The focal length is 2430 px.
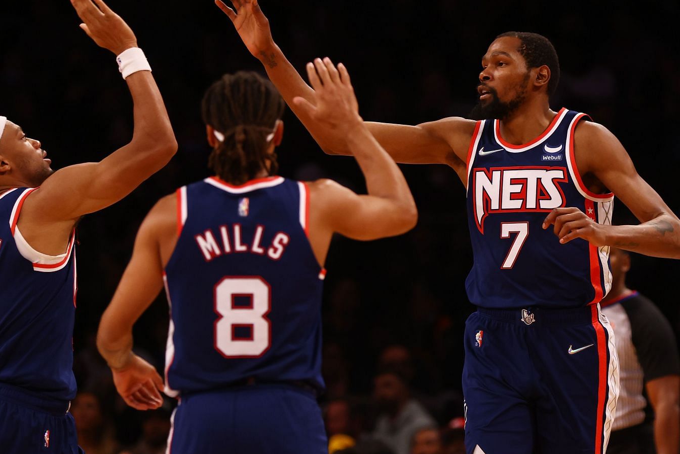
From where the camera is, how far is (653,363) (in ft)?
44.8

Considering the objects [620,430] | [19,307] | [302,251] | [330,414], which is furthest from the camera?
[330,414]

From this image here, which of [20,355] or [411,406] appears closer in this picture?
[20,355]

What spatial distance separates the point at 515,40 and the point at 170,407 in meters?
11.0

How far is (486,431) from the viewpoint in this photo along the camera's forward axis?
34.2ft

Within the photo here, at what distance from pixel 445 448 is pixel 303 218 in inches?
443

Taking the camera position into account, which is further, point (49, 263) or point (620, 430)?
point (620, 430)

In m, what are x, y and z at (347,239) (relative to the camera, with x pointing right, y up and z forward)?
(0.08, -0.12, 23.90)

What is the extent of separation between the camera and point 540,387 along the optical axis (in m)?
10.5

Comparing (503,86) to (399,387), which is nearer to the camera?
(503,86)

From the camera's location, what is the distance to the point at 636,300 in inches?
555

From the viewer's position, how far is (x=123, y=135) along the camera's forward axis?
25.9m

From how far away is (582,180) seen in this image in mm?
10693

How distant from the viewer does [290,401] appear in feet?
27.5

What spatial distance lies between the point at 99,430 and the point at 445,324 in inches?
140

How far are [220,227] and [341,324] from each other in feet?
48.5

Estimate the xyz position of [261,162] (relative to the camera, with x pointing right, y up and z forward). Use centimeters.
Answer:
(-28, 23, 861)

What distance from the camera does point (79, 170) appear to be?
9.65 metres

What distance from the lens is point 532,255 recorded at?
10624mm

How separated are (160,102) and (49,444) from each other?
1.46 meters

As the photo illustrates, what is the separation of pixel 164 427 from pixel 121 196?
10.9 metres

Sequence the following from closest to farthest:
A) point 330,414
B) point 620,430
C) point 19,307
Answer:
1. point 19,307
2. point 620,430
3. point 330,414

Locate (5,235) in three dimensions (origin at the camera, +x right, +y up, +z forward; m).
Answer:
(-1.37, -0.04, 9.94)
